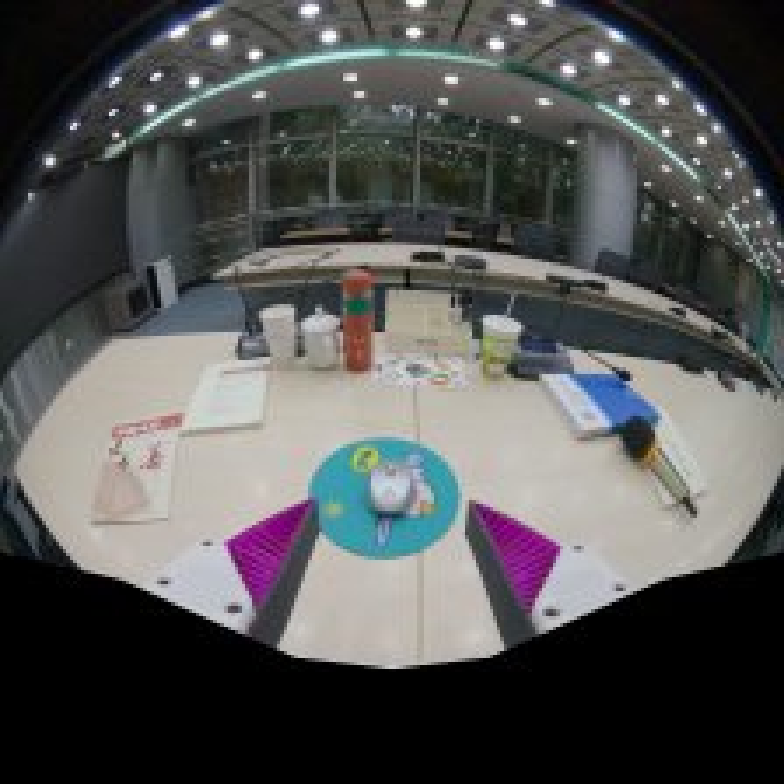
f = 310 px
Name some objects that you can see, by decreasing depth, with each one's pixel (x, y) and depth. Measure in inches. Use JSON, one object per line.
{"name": "beige box", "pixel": [414, 320], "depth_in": 30.6}
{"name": "black microphone", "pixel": [250, 344], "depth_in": 29.4}
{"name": "sticker sheet", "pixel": [390, 369], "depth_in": 28.0}
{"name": "white ceramic mug", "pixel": [320, 334], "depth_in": 25.0}
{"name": "white paper cup", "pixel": [278, 320], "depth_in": 24.5}
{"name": "white paper cup", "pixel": [502, 334], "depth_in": 23.9}
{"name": "white paper booklet", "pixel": [225, 393], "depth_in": 23.7}
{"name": "red thermos bottle", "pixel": [358, 292], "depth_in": 23.4}
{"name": "blue book", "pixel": [593, 404], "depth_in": 22.8}
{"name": "round teal mouse pad", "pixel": [337, 484], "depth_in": 17.3}
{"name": "silver computer mouse", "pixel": [390, 484], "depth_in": 16.0}

